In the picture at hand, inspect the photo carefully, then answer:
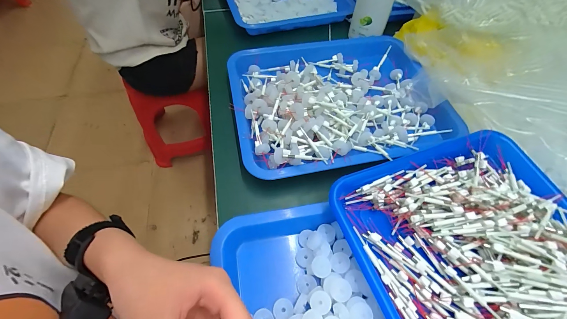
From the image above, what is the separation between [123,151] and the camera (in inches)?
51.68

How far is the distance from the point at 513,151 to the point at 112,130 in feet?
5.208

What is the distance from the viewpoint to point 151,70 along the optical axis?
74.6 cm

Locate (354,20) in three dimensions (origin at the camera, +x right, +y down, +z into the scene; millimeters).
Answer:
(139, -273, 507)

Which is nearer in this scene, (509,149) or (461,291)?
(461,291)

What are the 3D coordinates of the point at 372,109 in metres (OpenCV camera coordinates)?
(0.134, -0.075, 0.388)

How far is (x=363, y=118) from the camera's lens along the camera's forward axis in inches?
15.39

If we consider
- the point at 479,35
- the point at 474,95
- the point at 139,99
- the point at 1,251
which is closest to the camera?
the point at 1,251

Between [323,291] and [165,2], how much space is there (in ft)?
2.585

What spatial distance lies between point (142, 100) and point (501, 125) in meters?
1.001

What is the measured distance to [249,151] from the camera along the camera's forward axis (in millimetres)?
346

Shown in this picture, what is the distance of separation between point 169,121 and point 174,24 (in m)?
0.665

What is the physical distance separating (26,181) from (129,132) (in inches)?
48.90

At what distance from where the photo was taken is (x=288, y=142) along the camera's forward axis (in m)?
0.348

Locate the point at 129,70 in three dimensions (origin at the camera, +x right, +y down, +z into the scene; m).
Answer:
(-0.451, -0.262, 0.755)

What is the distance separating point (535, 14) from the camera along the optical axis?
38.8 centimetres

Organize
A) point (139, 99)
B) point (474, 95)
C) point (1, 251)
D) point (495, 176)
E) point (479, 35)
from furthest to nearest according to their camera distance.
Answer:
point (139, 99), point (479, 35), point (474, 95), point (495, 176), point (1, 251)

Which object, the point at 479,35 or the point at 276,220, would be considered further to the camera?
the point at 479,35

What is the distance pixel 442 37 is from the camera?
1.386 feet

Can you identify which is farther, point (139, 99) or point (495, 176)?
point (139, 99)

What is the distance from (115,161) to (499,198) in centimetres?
147.6

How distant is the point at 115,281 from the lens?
0.191 metres

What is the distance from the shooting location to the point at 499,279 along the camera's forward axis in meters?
0.242
